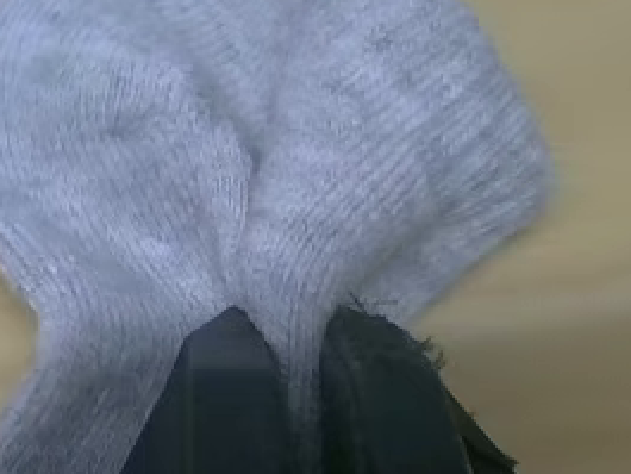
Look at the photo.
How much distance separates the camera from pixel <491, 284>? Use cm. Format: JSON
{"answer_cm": 11.4}
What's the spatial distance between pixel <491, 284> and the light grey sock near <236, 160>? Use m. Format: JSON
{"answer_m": 0.035}
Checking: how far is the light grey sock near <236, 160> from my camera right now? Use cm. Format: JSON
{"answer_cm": 10.1}
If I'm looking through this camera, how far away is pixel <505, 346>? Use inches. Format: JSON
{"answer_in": 4.4}
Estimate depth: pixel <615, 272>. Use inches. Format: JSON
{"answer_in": 4.7}
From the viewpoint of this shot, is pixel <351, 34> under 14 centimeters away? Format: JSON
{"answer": true}
